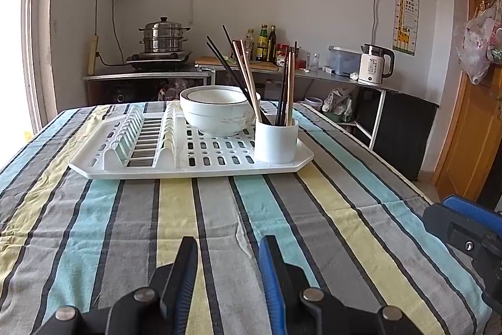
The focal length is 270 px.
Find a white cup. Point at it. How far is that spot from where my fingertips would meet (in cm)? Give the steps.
Where the fingertips would meet: at (226, 244), depth ≈ 13.1 cm
White cup: at (275, 144), depth ≈ 38.8 cm
Ahead = object depth - fingertip depth = 38.8 - 13.1 = 25.7 cm
Right of the fingertips ≈ 7.2 cm
Down from the fingertips ≈ -8.0 cm
Straight-line distance = √(ahead² + right² + down²) = √(25.7² + 7.2² + (-8.0)²) = 27.9 cm
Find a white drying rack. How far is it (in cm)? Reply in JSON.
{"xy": [135, 144], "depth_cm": 45.4}
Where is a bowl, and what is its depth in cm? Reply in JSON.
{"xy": [220, 110], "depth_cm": 43.6}
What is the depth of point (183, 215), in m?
0.303
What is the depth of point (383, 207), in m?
0.332
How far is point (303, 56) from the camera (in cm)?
163.0
